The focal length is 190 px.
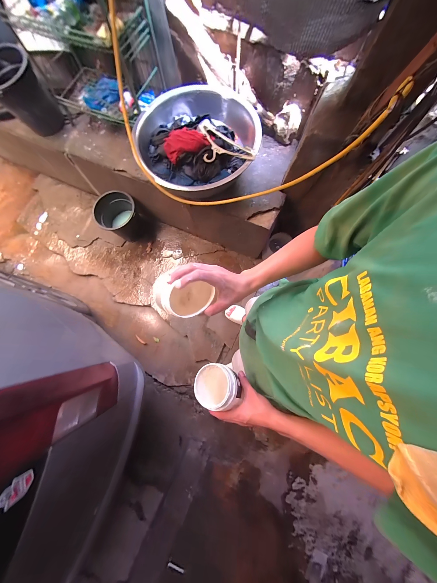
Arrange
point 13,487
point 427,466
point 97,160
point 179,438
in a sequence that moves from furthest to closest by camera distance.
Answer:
point 179,438
point 97,160
point 13,487
point 427,466

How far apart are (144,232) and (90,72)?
87.2 centimetres

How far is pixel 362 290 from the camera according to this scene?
0.239 meters

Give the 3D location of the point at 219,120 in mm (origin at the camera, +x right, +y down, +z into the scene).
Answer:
(5, -944, 1075)

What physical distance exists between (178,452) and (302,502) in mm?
761

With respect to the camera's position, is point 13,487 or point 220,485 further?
point 220,485

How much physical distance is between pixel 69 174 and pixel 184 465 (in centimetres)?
209.9

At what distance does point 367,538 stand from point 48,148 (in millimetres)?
2965

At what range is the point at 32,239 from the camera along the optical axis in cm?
150.1

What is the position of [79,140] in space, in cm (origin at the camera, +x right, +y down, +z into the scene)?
(-79.2, -86.1, 110.8)

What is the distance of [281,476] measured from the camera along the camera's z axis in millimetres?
1142

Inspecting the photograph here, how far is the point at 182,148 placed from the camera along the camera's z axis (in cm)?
91.9

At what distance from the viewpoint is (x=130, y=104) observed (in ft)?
3.416

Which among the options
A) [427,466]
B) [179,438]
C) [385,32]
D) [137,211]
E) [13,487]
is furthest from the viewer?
[137,211]

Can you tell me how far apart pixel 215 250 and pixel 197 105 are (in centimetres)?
81.0

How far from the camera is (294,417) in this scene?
0.402 metres

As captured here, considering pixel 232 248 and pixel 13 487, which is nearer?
pixel 13 487

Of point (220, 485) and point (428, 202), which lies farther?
point (220, 485)

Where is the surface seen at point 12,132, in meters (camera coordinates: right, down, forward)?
(-1.256, -0.972, 1.190)

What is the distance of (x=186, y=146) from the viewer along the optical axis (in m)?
0.926

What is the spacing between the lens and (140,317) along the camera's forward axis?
141.0 centimetres

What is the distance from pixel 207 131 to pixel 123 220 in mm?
802

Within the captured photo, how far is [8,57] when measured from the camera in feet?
3.120
